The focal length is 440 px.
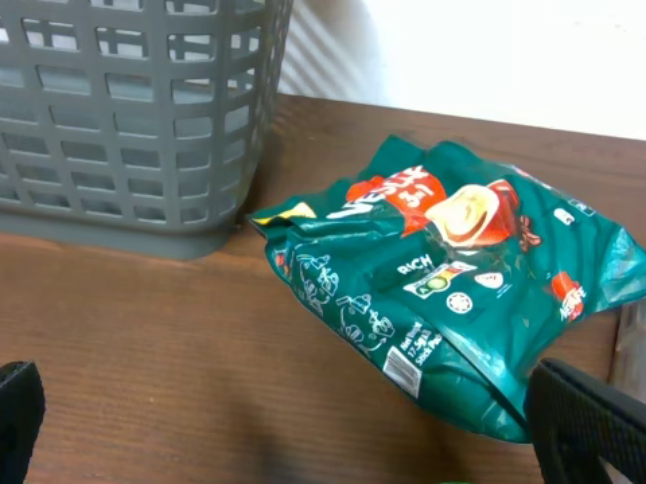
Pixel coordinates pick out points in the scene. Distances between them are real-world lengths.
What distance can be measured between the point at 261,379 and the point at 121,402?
0.082 metres

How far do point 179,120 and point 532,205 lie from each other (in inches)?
9.54

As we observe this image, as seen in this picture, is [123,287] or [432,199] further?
[432,199]

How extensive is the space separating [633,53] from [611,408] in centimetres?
64.0

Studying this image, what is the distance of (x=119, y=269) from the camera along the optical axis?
319 mm

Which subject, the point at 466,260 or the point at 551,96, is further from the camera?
the point at 551,96

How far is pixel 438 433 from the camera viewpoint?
0.259m

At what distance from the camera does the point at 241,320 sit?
30.0 centimetres

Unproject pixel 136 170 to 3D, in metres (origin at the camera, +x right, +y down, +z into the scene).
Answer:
(-0.113, -0.044, 0.255)

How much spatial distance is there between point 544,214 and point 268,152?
0.920 ft

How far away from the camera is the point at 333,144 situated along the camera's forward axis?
51.1 centimetres

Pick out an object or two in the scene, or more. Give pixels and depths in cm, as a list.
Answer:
- green Nescafe bag (467,270): 26.0 cm

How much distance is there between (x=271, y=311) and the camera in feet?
1.017

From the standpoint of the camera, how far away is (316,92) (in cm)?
60.3

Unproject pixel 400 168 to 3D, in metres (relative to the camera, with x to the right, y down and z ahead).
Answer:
(0.070, -0.067, 0.404)

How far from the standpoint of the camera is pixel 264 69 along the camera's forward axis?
272 mm

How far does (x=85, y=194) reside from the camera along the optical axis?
0.887 ft

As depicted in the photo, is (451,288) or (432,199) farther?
(432,199)
